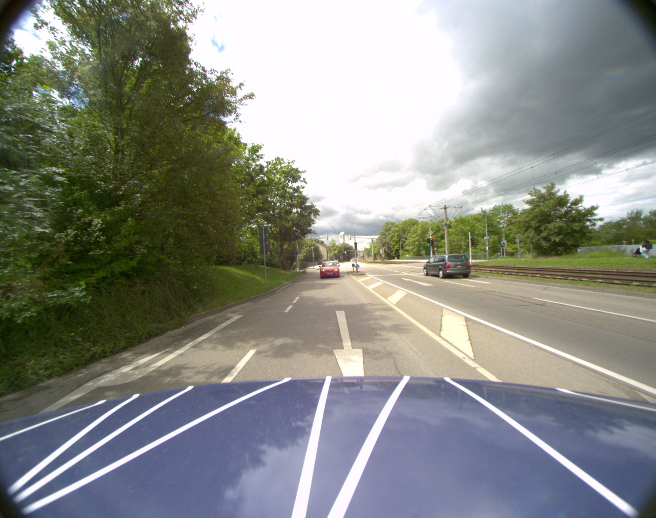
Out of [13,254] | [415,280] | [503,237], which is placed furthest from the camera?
[503,237]

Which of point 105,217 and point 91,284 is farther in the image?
point 105,217

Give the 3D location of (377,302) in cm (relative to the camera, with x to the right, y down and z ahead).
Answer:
(184, 154, 875)

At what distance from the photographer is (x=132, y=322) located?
197 inches

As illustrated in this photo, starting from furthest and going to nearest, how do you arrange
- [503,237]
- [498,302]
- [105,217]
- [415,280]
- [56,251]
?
1. [503,237]
2. [415,280]
3. [498,302]
4. [105,217]
5. [56,251]

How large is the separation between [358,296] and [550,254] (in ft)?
110

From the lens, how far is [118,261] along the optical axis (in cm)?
558

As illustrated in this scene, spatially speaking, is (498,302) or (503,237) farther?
(503,237)

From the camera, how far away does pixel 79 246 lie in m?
4.35

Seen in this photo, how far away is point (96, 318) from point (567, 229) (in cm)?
4053

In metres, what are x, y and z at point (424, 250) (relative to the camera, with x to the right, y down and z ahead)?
(31.85, -3.76, 77.18)

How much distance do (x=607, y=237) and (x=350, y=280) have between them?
6461 centimetres

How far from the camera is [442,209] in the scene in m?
28.4

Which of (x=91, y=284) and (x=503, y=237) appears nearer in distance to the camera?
(x=91, y=284)

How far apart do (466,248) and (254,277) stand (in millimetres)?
47853

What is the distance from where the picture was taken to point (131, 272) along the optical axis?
5.11 meters

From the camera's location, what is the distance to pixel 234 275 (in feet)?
50.4

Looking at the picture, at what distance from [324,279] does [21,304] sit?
55.8 feet

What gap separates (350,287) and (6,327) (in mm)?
11825

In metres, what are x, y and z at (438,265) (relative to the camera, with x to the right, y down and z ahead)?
(7.51, 0.27, 15.82)

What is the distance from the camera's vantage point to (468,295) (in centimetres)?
947

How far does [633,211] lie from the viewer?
149 ft

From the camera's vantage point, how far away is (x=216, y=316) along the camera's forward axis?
296 inches
